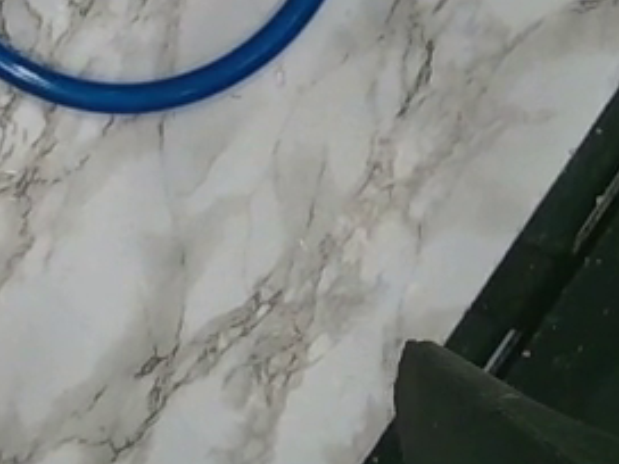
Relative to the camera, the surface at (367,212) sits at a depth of 36.4 cm.
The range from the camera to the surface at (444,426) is 12.9 cm.
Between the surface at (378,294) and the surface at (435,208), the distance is 4.2 cm.
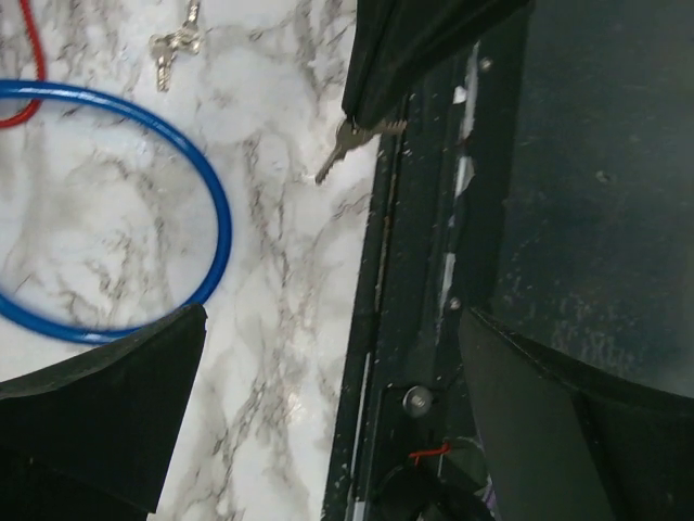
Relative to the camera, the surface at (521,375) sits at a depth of 9.7 cm.
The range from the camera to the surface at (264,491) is 36.8 cm.
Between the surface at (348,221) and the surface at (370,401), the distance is 17.0 cm.
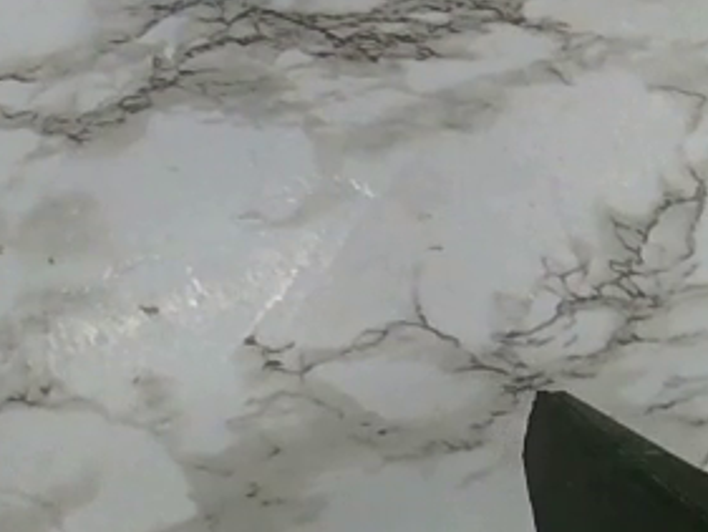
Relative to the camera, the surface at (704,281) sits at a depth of 31.1 cm.
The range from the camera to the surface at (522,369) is 30.8 cm.
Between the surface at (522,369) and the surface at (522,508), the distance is 4.2 cm.
